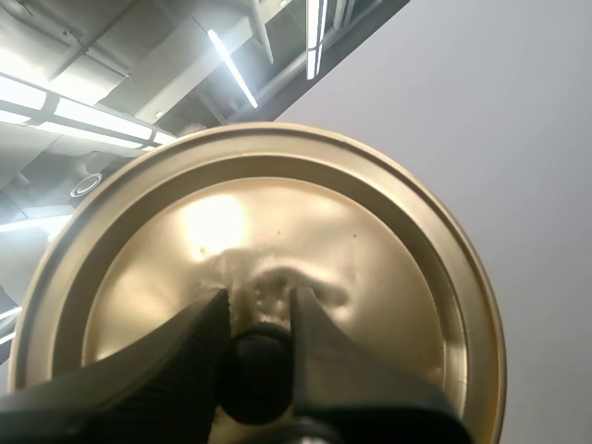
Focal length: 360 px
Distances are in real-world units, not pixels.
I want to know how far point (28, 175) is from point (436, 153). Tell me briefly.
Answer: 332.5 centimetres
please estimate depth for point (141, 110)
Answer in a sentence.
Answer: It's 314.6 centimetres away.
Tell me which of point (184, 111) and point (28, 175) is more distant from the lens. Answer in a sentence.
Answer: The more distant is point (184, 111).
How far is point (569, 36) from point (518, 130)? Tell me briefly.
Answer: Looks like 12.7 centimetres.
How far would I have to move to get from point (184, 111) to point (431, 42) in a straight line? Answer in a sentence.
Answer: It's about 368.5 centimetres.
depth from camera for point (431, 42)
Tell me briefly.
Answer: Looks like 44.9 centimetres.
